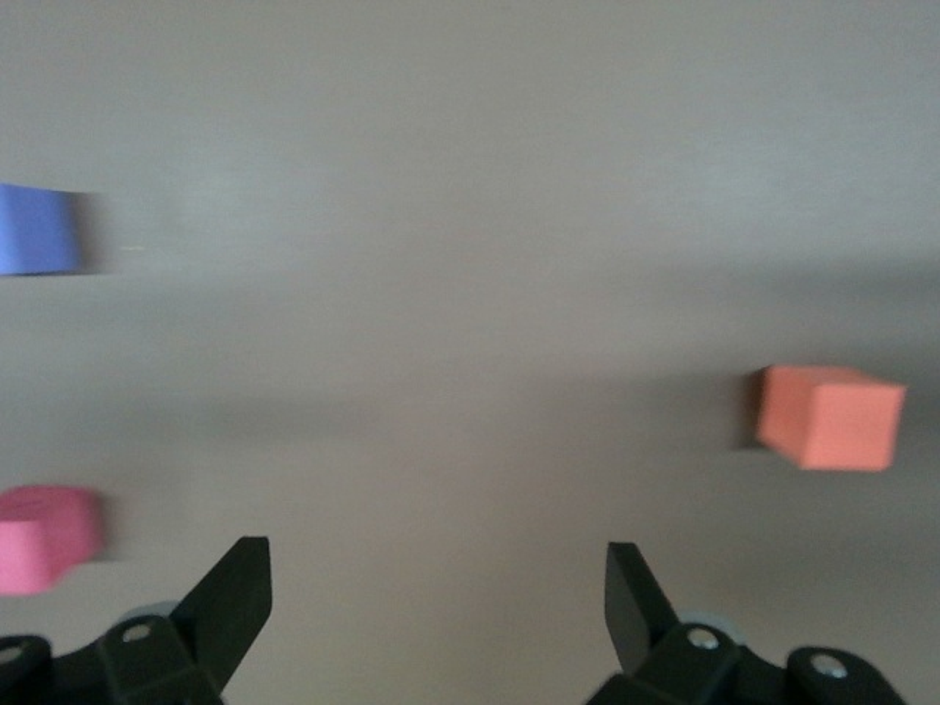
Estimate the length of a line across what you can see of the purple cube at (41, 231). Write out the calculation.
Real size ≈ 6.0 cm
Endpoints: (41, 190), (41, 273)
Apparent size = 273 - 190 = 83 px
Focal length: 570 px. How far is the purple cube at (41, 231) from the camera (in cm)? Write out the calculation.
Distance from the camera = focal length * real size / apparent size = 570 * 6.0 / 83 = 41.2 cm
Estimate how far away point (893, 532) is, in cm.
46.6
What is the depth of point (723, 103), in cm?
40.2
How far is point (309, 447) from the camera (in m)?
0.459
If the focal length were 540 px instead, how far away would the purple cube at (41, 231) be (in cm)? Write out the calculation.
Distance from the camera = focal length * real size / apparent size = 540 * 6.0 / 83 = 39.0 cm
